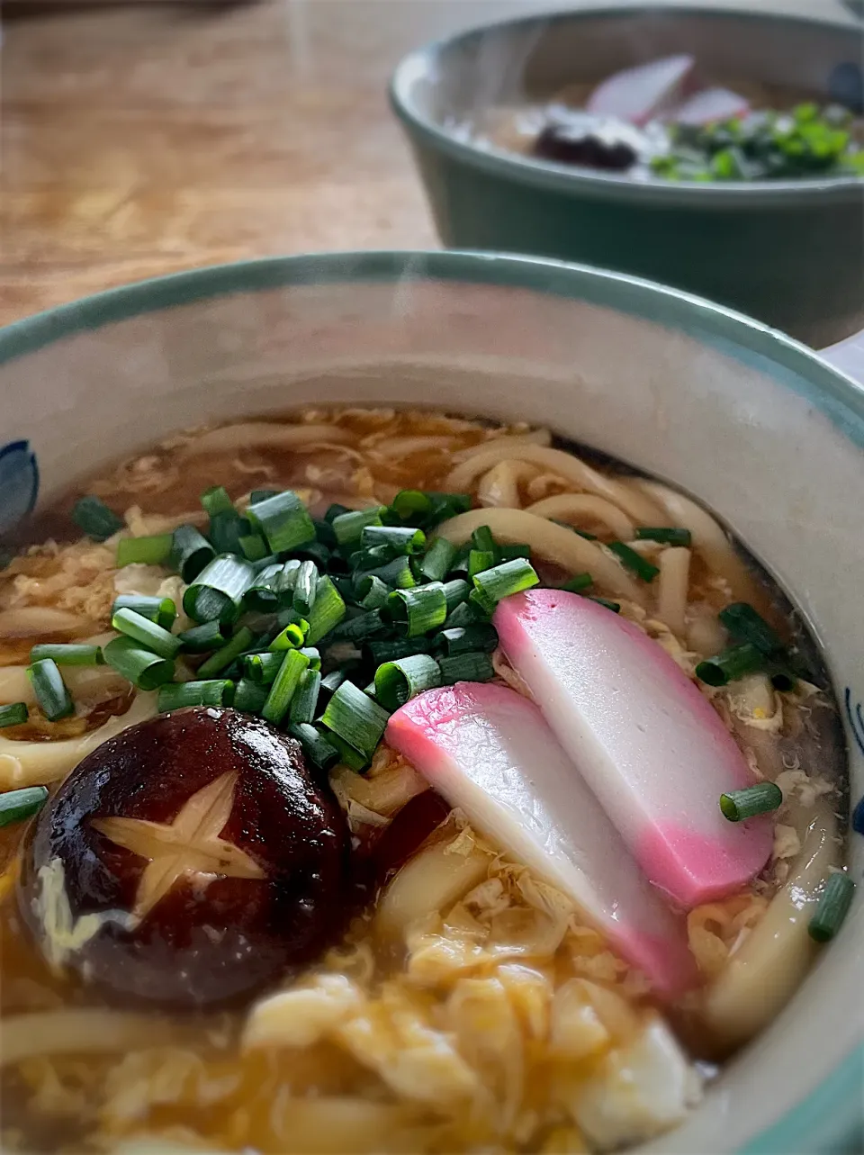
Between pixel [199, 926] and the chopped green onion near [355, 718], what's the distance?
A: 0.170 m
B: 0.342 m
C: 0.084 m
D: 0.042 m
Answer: D: 0.042 m
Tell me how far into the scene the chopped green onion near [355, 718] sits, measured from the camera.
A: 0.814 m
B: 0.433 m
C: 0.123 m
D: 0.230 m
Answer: D: 0.230 m
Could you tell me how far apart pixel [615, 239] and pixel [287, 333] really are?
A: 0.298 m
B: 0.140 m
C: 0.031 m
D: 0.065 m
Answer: D: 0.065 m
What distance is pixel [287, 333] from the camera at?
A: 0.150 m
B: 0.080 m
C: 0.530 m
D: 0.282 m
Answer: D: 0.282 m
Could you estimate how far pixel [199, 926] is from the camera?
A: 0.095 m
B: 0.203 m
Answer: B: 0.203 m
